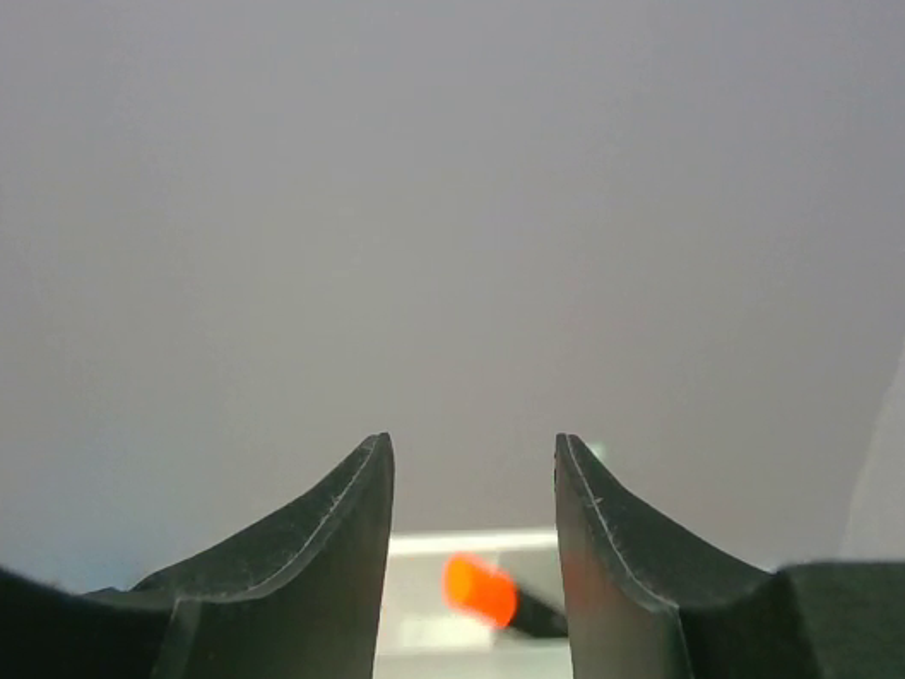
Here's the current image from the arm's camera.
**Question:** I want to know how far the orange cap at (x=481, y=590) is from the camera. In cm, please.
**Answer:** 30.9 cm or so.

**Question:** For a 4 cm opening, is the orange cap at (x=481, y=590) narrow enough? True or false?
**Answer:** True

